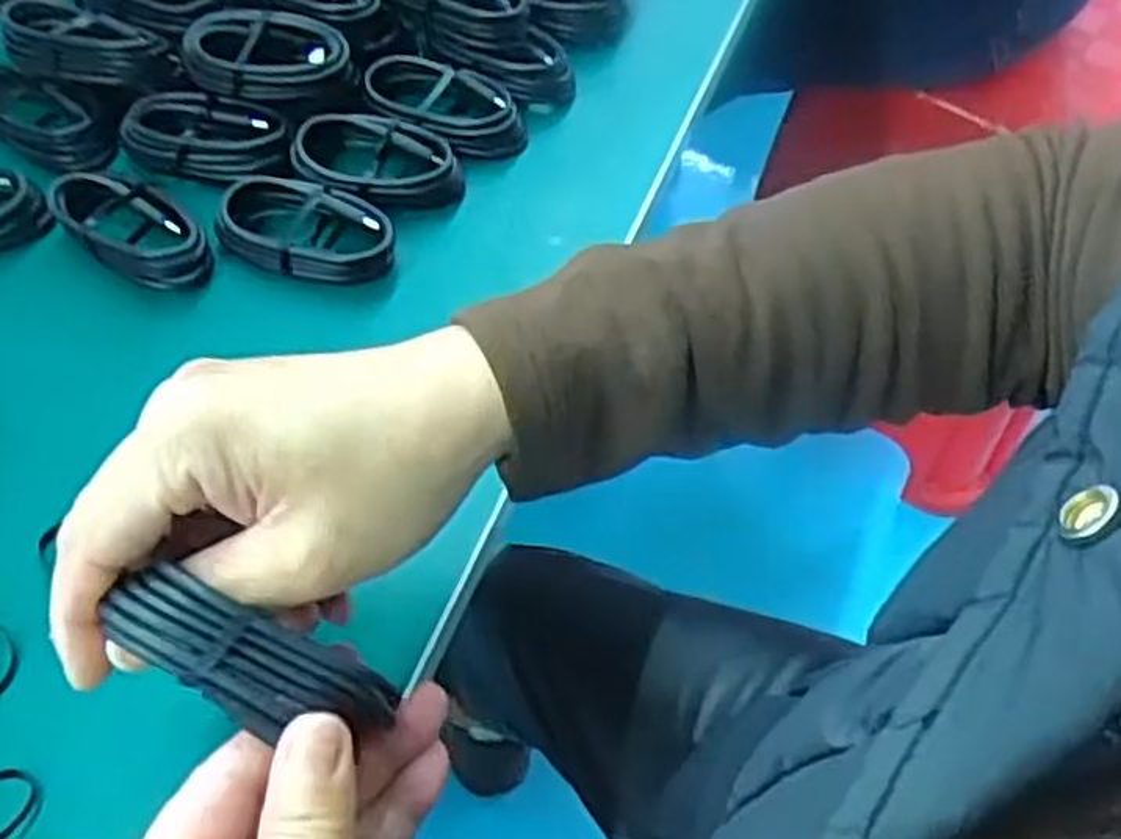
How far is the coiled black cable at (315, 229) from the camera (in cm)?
43.2
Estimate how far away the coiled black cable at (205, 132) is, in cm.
45.7
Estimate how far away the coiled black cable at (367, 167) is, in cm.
45.1
